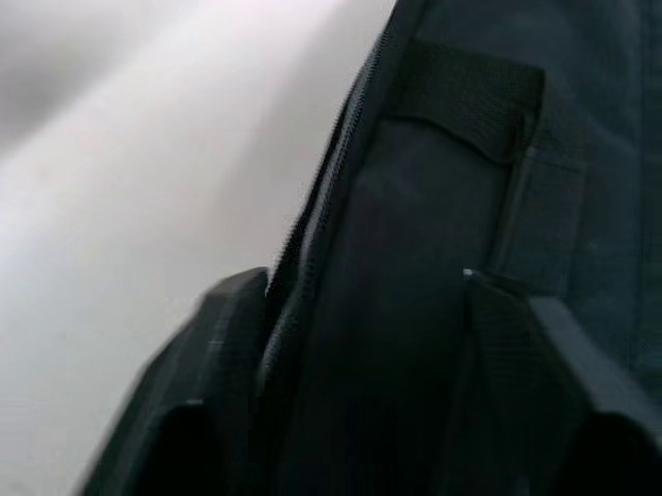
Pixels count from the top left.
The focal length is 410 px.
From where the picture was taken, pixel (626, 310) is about 10.0 centimetres away.
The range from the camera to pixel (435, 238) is 10.8 centimetres.
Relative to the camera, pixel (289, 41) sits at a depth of 18.0 centimetres.
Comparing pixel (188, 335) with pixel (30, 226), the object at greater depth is pixel (30, 226).
